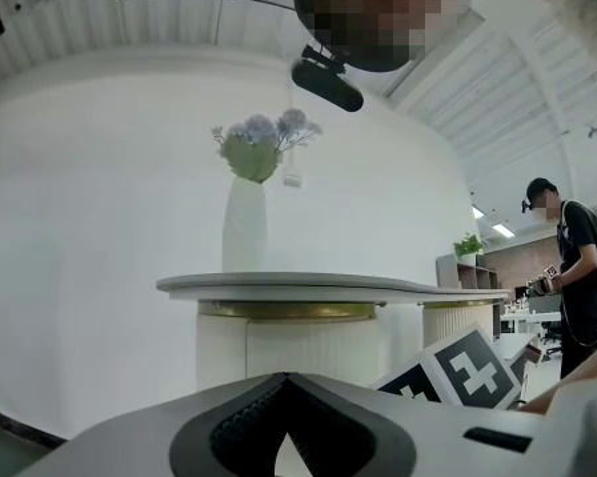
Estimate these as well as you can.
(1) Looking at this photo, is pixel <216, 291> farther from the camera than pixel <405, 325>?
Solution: No
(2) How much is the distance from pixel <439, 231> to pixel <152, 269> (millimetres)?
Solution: 1783
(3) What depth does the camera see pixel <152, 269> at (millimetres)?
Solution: 656
